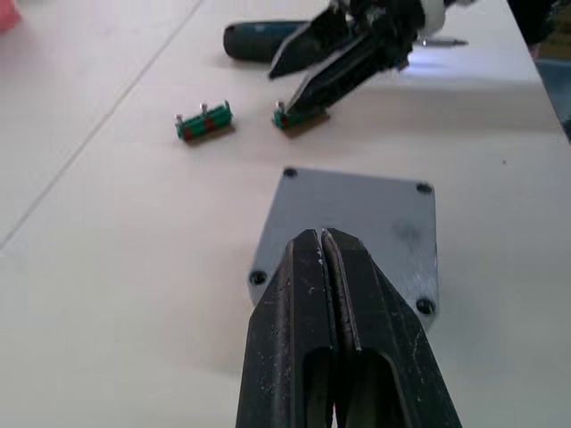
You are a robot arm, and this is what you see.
What's the camera's distance to point (13, 255)? (in inches) -> 9.4
Is point (86, 172) farther from the camera than point (321, 310), or is it the other way around? -> point (86, 172)
camera distance: point (297, 134) less than point (360, 23)? -> no
Along the viewing direction, how far away is point (565, 141)? (in inches) -> 10.5
If you stretched a string from point (41, 221) straight to point (321, 310), how long would it be? (in inches) -> 10.6
At what distance from the camera does point (41, 221) appear? (in inches) -> 10.1
